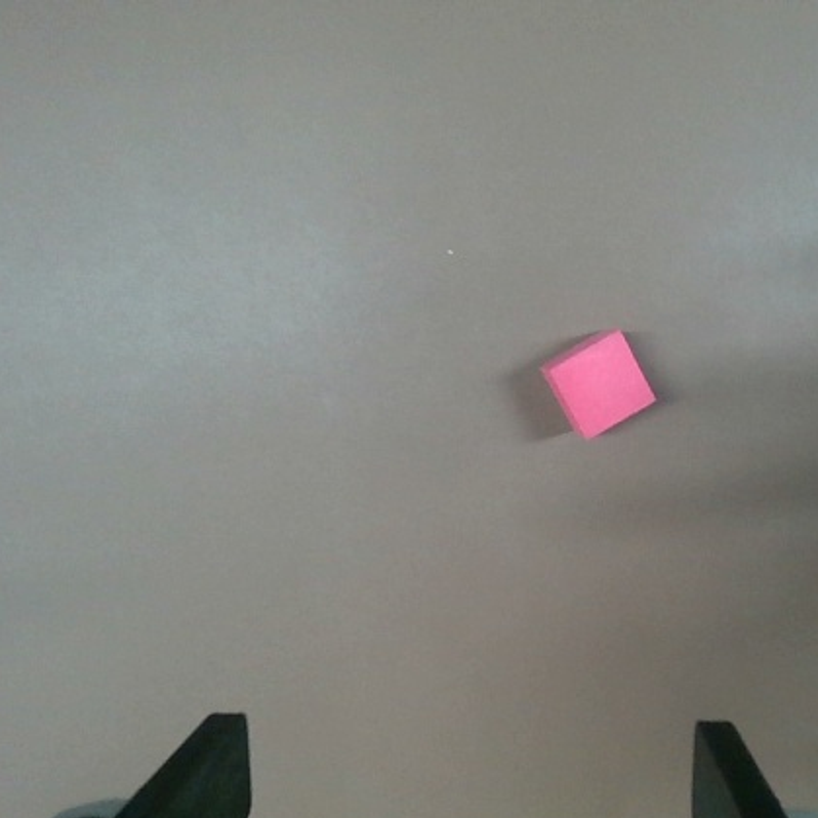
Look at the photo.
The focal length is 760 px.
The red cube at (594, 385) is located 411 millimeters from the end effector's fingertips.
